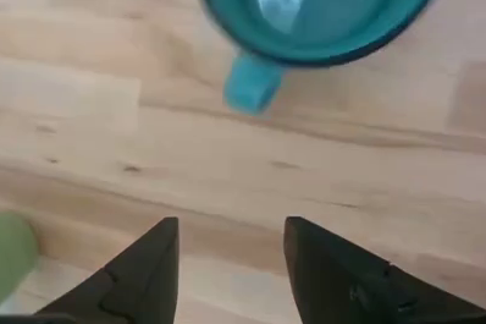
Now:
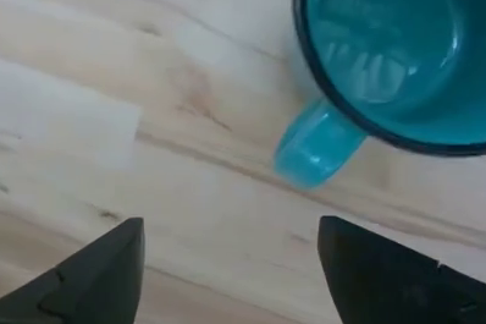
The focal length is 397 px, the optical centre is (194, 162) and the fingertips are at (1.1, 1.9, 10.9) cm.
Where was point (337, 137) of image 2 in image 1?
[261, 74]
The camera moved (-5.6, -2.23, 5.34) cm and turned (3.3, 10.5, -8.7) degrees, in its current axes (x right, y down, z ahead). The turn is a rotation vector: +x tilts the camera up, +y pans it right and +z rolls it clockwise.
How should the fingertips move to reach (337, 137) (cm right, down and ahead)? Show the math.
Match in image 1: (261, 74)
Lens distortion: small
Corrected for the turn = (261, 74) rotated by (-3.3, -10.5, 8.7) degrees = (198, 104)
Shift in x = 198 − 337 = -139 px
Pixels from centre = 198 − 194 = 4 px
Depth = (focal length × move right − pixels from centre × move ahead) / shift = (397 × (-5.6) − 4 × 5.34) / (-139) = (-2223.2 − 21.36) / (-139) = -2244.56 / (-139) = 16.1 cm
Right of the camera = (x − centre x) × depth / focal length = (337 − 194) × 16.1 / 397 = 5.8 cm
Down from the camera = (y − centre y) × depth / focal length = (137 − 162) × 16.1 / 397 = -1.0 cm
From the fingertips = (right, down, depth) − fingertips = (5.8, -1.0, 16.1) − (1.1, 1.9, 10.9) = (4.7, -2.9, 5.2) cm
Would the fingertips close on that exact spot? no
